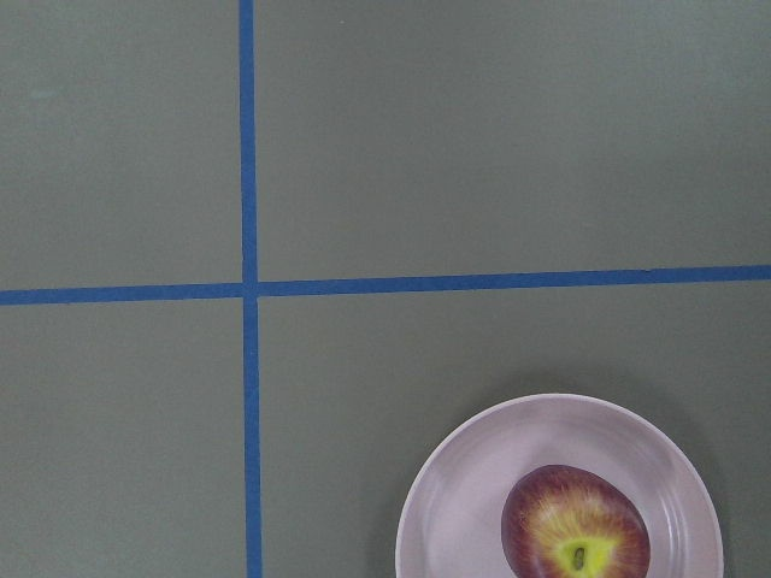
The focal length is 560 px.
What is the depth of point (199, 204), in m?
0.39
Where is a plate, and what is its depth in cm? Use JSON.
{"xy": [448, 538], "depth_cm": 36.4}
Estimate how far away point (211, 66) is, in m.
0.39
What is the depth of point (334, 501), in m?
0.37
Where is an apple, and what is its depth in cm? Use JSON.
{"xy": [569, 526], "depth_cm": 29.7}
